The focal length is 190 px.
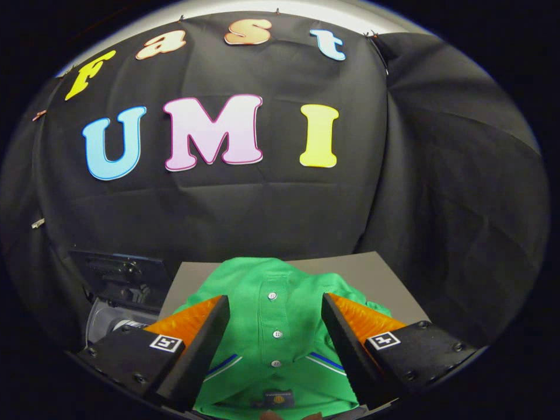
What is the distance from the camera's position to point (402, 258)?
27.12 inches

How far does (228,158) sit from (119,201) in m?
0.504

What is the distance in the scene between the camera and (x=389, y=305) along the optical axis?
0.664ft

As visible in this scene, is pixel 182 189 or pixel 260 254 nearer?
pixel 182 189

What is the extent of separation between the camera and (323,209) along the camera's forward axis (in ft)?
2.710

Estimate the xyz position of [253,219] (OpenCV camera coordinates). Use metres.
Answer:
(-0.109, 0.042, 0.776)

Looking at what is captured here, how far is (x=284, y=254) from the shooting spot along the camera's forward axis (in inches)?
34.88

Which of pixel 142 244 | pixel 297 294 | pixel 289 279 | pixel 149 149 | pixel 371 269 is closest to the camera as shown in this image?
pixel 297 294

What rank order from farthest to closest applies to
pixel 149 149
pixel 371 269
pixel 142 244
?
pixel 142 244, pixel 149 149, pixel 371 269

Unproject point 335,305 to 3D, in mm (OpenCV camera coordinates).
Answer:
(42, 81, 122)

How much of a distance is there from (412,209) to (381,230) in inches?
8.24

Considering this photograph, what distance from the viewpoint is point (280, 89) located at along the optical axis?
59.2 centimetres

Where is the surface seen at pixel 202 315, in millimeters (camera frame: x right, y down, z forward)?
(-53, 83, 105)

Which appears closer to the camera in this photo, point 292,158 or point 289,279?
point 289,279

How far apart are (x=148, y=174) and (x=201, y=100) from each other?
1.213 feet

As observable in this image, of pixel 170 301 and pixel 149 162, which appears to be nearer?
pixel 170 301

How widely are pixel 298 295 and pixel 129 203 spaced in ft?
2.513

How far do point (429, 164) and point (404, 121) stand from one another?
240 millimetres

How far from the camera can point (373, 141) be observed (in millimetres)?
702

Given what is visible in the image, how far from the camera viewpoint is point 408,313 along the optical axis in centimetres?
17.9

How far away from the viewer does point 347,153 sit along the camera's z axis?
728 mm

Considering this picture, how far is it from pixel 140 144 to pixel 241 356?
768 millimetres

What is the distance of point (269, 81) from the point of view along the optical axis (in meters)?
0.568
